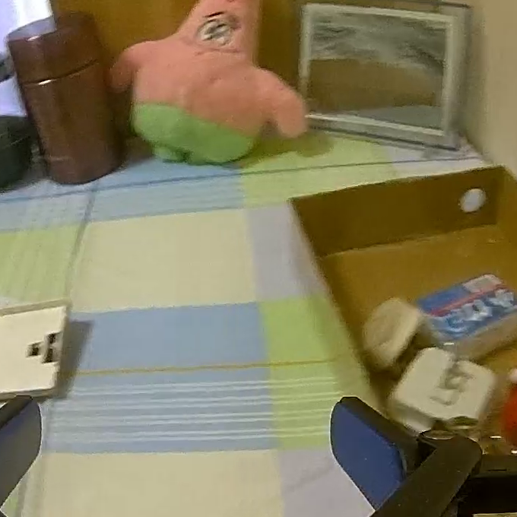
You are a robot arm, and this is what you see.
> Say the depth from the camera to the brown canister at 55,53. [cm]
It's 59.5 centimeters away.
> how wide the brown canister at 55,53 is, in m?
Somewhere near 0.097 meters.
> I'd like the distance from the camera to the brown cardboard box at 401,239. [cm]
Somewhere near 49.1 centimeters.
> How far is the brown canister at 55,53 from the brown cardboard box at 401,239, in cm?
Roughly 41.5 centimeters in a straight line.
